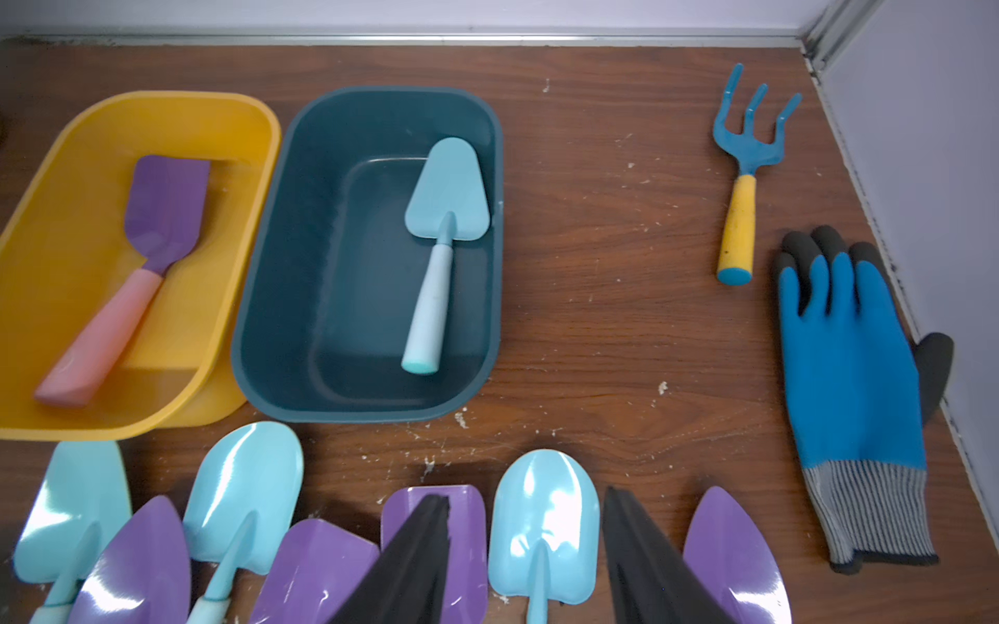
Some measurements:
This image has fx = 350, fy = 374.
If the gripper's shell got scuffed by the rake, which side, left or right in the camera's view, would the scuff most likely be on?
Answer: Right.
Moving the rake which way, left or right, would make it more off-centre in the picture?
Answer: Right.
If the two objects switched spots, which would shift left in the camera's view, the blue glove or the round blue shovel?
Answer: The blue glove.
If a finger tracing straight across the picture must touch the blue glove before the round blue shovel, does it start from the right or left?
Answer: Right.
